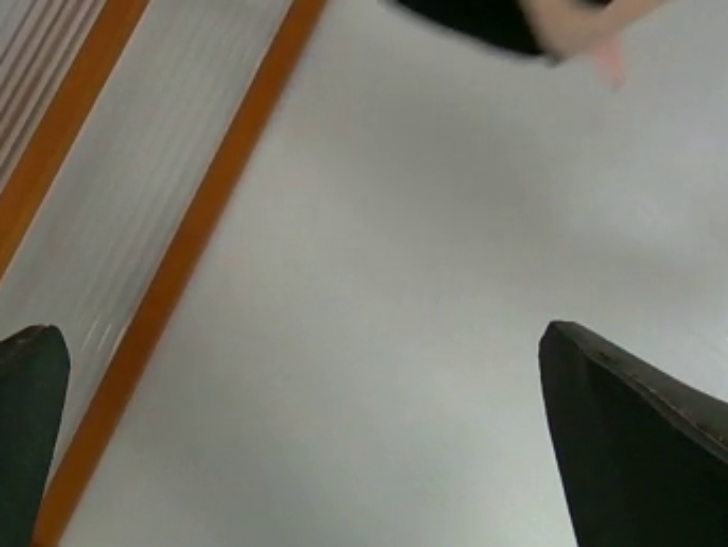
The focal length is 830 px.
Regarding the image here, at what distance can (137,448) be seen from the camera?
1.720 ft

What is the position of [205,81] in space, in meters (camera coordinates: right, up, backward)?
(-0.112, 0.135, -0.573)

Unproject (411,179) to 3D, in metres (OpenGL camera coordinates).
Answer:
(0.030, 0.062, -0.548)

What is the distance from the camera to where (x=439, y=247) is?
53.7 centimetres

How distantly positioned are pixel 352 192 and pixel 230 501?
21.1 centimetres

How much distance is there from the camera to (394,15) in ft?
1.881

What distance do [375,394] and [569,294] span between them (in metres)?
0.134

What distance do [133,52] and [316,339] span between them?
24.9 centimetres

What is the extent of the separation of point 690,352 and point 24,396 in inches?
18.12

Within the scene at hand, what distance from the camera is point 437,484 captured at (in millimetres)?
508

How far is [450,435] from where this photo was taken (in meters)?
0.513

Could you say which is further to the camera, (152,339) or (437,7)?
(152,339)

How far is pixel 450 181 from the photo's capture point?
1.791 ft

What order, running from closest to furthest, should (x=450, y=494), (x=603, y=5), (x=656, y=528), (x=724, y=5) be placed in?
(x=656, y=528) → (x=603, y=5) → (x=450, y=494) → (x=724, y=5)

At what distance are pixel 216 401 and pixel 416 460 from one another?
0.427ft

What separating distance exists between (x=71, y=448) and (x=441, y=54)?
1.158 feet

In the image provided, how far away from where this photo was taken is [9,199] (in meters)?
0.402

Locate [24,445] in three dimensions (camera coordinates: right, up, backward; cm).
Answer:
(-5.3, -2.7, -12.6)

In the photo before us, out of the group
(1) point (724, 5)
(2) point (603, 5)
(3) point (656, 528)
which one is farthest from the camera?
(1) point (724, 5)

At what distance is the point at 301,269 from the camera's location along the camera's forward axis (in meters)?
0.541

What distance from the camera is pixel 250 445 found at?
52.0cm

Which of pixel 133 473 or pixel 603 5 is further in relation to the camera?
pixel 133 473

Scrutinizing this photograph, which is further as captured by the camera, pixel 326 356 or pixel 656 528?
pixel 326 356
